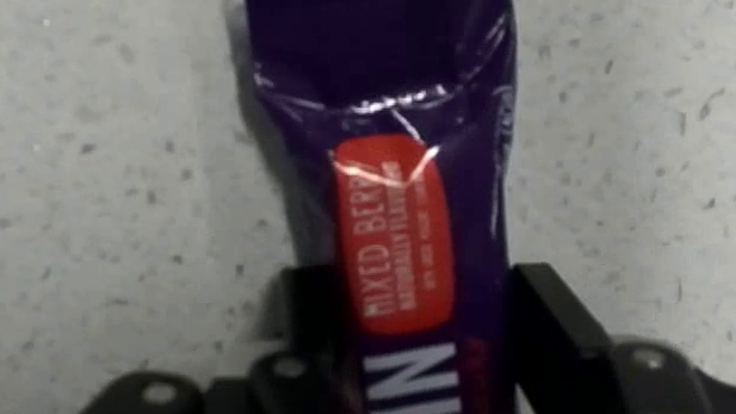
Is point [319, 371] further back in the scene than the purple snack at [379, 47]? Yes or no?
No.

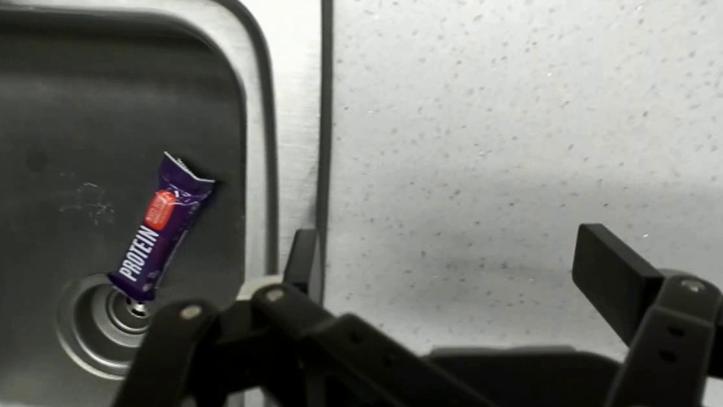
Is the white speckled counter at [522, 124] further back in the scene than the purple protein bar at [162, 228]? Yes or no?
No.

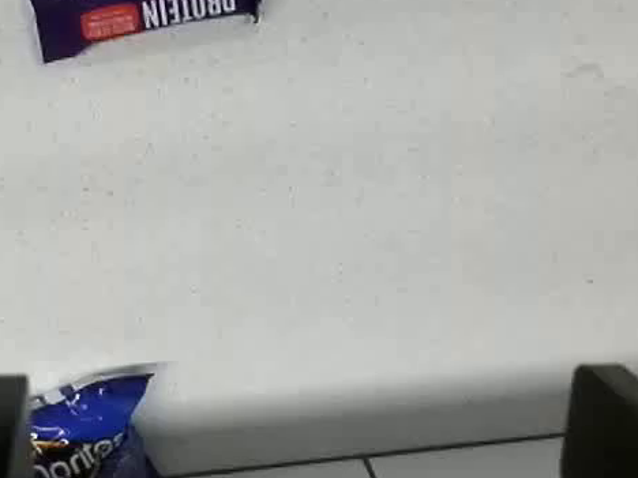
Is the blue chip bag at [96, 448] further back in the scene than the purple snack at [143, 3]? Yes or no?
Yes.

